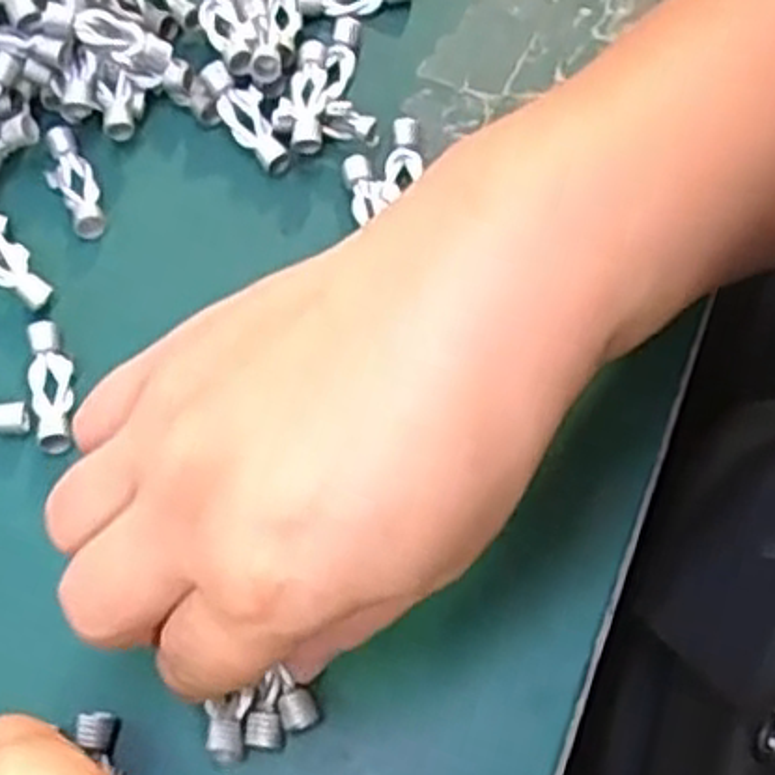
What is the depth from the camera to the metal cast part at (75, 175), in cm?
33.7
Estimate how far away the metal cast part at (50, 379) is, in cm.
31.1
